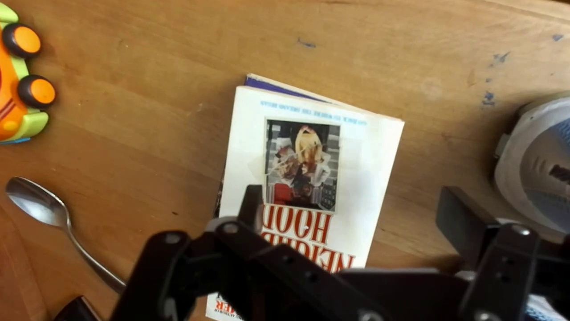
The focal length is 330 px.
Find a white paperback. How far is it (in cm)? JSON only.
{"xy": [311, 147], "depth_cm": 20.7}
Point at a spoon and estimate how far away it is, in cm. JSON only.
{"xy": [38, 202], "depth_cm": 31.8}
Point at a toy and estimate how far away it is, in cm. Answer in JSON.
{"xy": [26, 89], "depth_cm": 27.6}
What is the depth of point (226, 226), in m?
0.116
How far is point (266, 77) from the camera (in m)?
0.251
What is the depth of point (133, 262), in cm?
32.6
